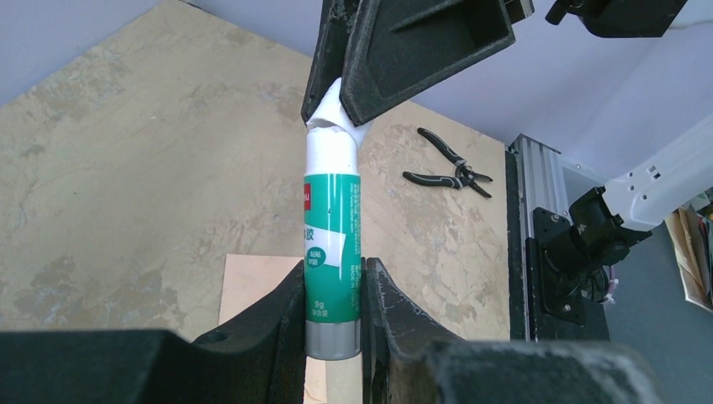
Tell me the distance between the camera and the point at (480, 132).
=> About 73.4 cm
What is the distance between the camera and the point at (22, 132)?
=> About 42.6 cm
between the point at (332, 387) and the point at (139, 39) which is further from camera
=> The point at (139, 39)
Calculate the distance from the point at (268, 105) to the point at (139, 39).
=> About 23.5 cm
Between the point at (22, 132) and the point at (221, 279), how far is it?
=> About 30.0 cm
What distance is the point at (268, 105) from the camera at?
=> About 58.5 cm
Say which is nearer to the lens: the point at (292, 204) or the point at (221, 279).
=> The point at (221, 279)
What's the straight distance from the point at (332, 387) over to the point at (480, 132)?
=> About 69.8 cm
